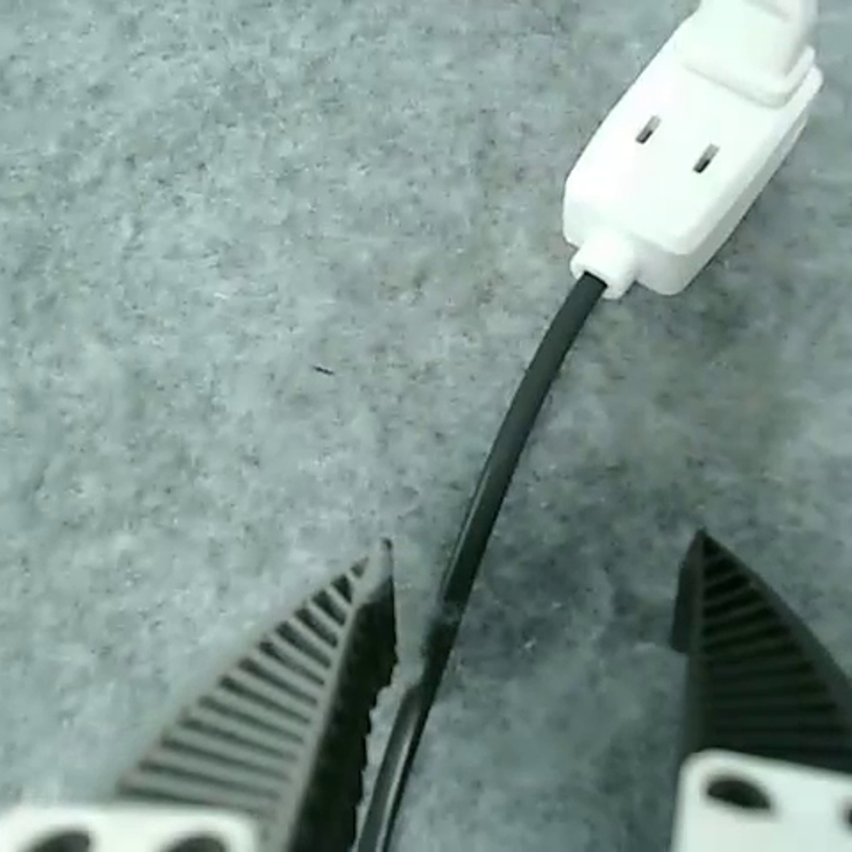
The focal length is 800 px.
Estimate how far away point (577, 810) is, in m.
0.137
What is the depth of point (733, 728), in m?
0.086
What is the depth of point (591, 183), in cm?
14.2
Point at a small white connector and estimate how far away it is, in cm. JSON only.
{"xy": [682, 158], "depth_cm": 13.8}
